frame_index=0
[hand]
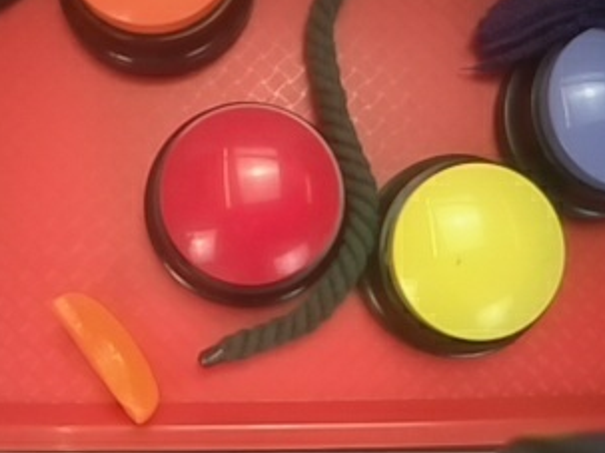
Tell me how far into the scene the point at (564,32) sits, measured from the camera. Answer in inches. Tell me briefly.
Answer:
11.6 in or so.
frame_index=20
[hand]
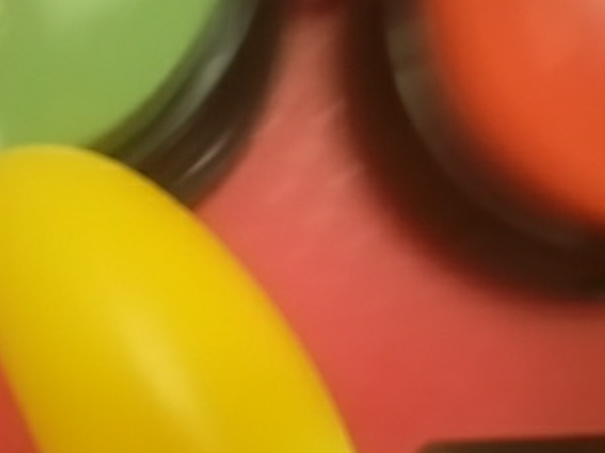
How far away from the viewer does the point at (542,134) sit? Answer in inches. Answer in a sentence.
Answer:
That's 3.3 in.
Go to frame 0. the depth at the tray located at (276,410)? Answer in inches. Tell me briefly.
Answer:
11.0 in.
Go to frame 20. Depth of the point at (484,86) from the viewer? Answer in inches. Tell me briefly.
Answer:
Roughly 3.3 in.
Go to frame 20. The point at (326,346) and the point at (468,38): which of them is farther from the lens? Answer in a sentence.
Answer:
The point at (326,346) is further away.
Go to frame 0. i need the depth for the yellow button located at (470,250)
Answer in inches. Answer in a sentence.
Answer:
I'd estimate 10.5 in.
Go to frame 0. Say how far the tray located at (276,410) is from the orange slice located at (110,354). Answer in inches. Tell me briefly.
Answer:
Approximately 3.0 in.
